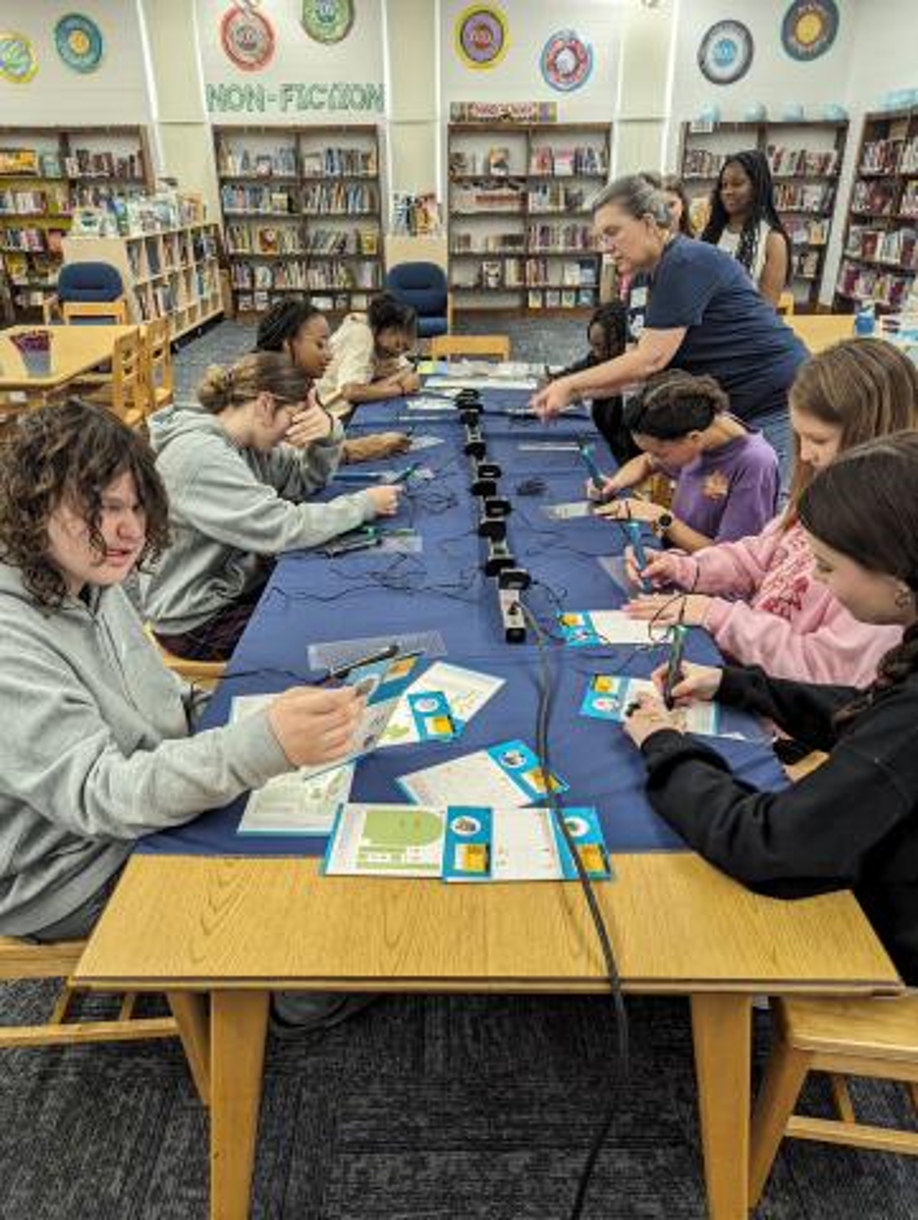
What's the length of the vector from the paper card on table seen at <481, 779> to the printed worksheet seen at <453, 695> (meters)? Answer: 0.23 m.
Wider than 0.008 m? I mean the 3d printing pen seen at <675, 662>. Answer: Yes.
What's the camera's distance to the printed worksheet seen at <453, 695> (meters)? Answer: 1.74 m.
